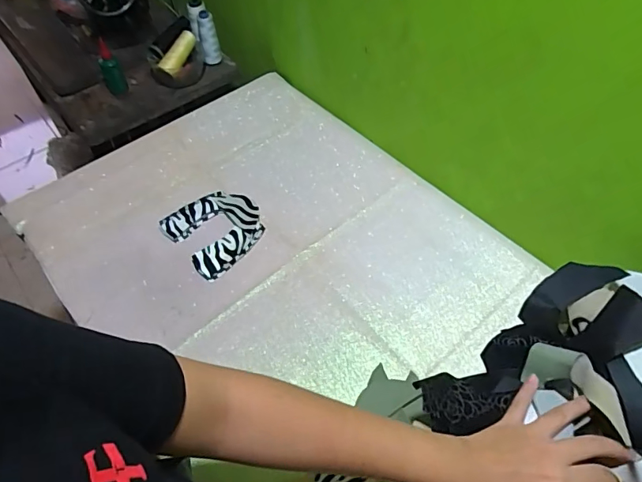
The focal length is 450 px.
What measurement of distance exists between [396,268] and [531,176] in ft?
0.752

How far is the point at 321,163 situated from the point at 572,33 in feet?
1.430

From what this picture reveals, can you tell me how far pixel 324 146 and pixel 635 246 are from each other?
51.9cm

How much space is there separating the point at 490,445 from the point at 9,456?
1.164 ft

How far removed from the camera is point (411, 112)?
2.540ft

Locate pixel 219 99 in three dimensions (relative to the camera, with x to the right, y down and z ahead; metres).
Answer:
(-0.216, -0.298, 0.934)

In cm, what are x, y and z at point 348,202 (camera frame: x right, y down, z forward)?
(4.7, -6.7, 78.4)

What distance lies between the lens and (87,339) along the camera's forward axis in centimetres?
26.4

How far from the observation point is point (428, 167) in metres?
0.797

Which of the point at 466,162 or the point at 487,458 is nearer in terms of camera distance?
the point at 487,458

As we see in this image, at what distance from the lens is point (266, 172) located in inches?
32.62

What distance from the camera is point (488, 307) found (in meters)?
0.658

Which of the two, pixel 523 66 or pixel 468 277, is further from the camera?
pixel 468 277

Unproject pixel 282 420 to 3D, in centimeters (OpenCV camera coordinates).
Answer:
(-3.0, 14.0, 34.6)

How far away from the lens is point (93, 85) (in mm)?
925

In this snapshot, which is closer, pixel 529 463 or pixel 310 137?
pixel 529 463

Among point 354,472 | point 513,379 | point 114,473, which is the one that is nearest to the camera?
point 114,473

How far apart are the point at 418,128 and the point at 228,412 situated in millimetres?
600

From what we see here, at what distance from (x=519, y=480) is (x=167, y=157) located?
0.732m

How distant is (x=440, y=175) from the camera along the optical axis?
784 mm

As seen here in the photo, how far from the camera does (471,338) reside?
633 mm

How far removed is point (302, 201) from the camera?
2.558 feet

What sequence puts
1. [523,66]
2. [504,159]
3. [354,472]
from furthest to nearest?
1. [504,159]
2. [523,66]
3. [354,472]
